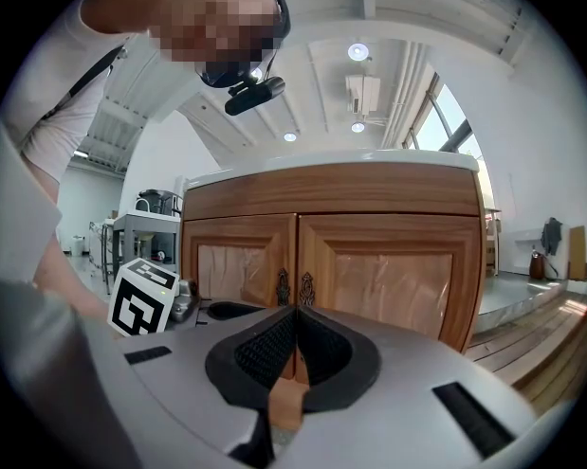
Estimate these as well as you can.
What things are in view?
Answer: A wooden cabinet, a gripper, a cube with black and white patterns, a person wearing headgear, a grey shelf, ceiling lights and a window.
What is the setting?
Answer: A bright indoor room with white walls
From where this photo was taken, how far away is point (x=326, y=104)? A rough figure will do. Spell it out.
Answer: Four hundred eighty-one centimetres.
how far away is the wooden cabinet at (x=394, y=275) from the camera in this shot
A rough figure will do. Spell it out.
Answer: Seventeen centimetres.
How far apart are point (x=326, y=104) and the wooden cabinet at (x=394, y=275) in real space, point to point? A rough figure will do. Spell it out.
Answer: Seven hundred forty-one centimetres.
If you measured from the camera, would point (x=363, y=139) or point (x=193, y=141) be closer?
Answer: Point (x=193, y=141).
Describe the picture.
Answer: A wide-angle view past dark gripper fingers shows a wooden cabinet with two doors, with a person leaning in on the left near a cube with black and white markers.
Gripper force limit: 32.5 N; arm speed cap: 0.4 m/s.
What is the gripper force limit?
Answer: 32.5 N
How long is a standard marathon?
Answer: About 42.2 km
